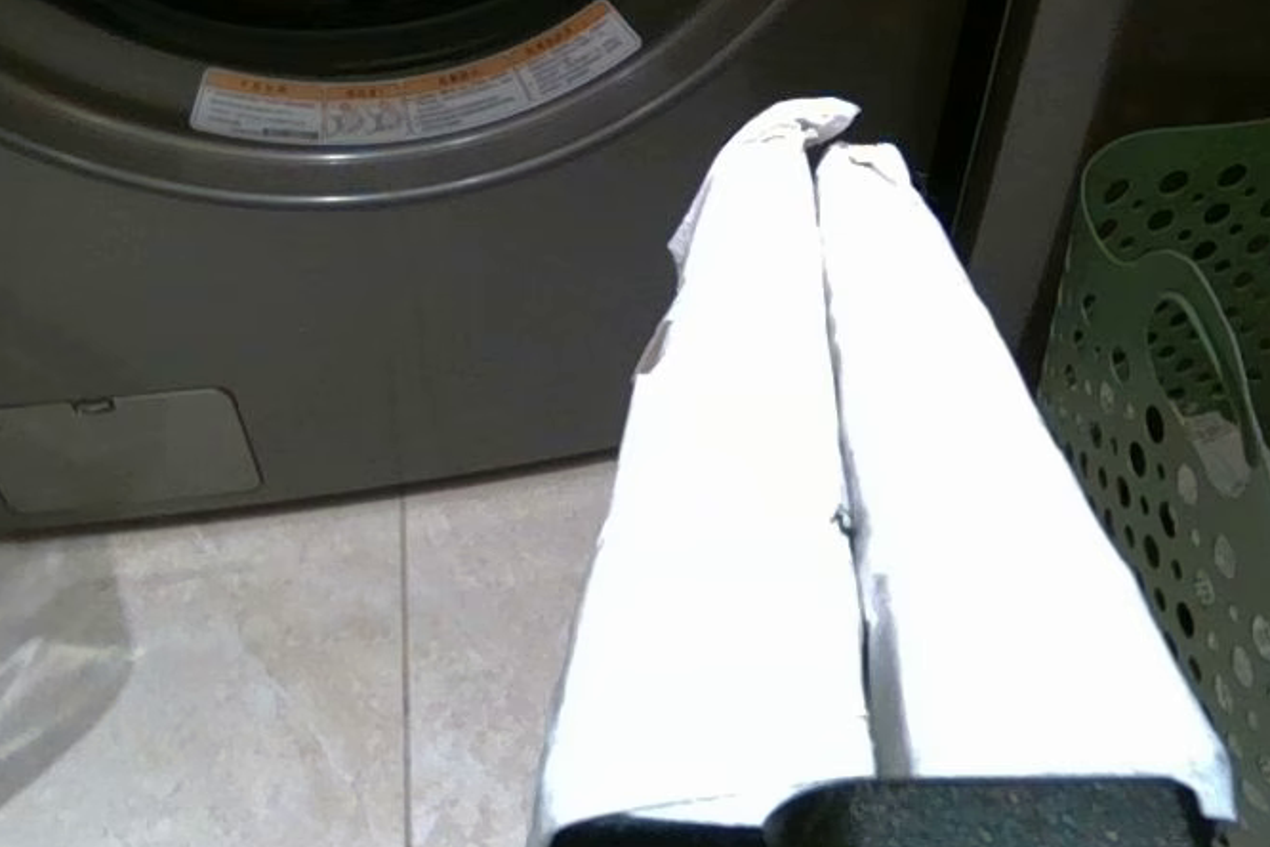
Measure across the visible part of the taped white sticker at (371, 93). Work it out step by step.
Real size: about 24.1 cm
Opposite edges: (194, 125), (639, 47)
Size in the image = sqrt((639 - 194)^2 + (125 - 47)^2) = 452 px
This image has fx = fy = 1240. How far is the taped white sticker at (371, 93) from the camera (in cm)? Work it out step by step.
Depth = focal length * real size / size in the image = 1240 * 24.1 / 452 = 66.1 cm
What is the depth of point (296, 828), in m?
0.719
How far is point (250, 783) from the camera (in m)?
0.735
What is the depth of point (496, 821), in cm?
72.7
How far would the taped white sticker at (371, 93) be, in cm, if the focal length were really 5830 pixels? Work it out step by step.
Depth = focal length * real size / size in the image = 5830 * 24.1 / 452 = 310.8 cm
